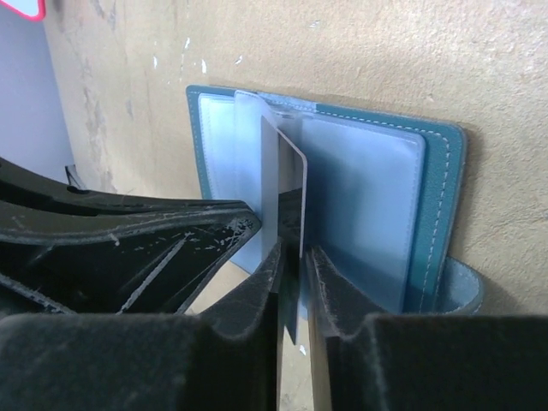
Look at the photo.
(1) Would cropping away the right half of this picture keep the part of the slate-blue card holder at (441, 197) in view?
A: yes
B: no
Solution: B: no
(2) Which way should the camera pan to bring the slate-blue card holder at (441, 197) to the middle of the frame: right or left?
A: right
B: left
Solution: A: right
